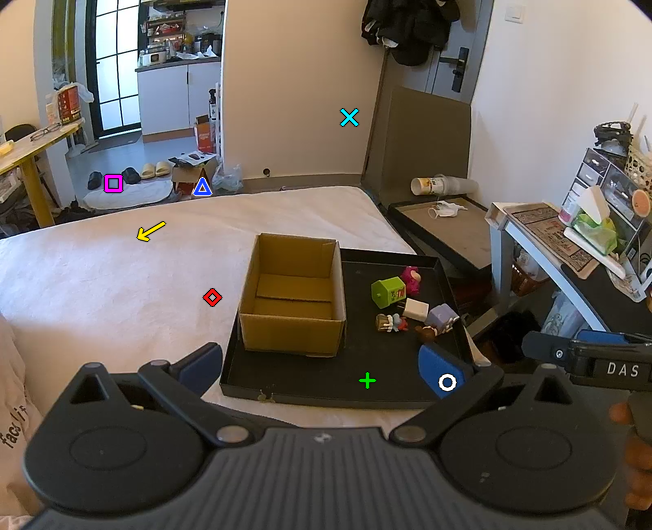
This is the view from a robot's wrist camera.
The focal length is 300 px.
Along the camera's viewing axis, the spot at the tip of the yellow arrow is 60.5cm out.
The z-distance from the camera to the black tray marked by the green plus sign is 41.7cm.
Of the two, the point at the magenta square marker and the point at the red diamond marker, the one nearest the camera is the point at the red diamond marker.
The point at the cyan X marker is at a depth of 151.0cm.
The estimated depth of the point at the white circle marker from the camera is 10.3cm.
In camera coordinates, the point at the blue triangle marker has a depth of 144.3cm.
